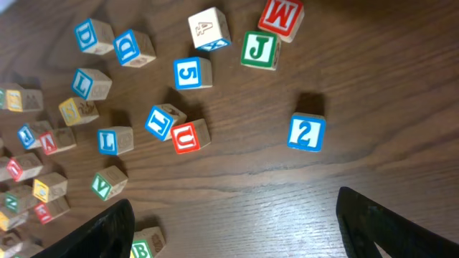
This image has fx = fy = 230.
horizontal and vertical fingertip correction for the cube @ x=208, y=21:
Left 1.9 centimetres; up 7.1 centimetres.
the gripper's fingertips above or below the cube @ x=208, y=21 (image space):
Below.
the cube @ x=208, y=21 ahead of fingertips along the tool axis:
17.1 centimetres.
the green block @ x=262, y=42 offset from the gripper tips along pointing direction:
14.9 centimetres.
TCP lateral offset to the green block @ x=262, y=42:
Right 3.0 centimetres.
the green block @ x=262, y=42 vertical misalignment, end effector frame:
Up 5.4 centimetres.
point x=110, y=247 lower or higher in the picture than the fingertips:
Lower.
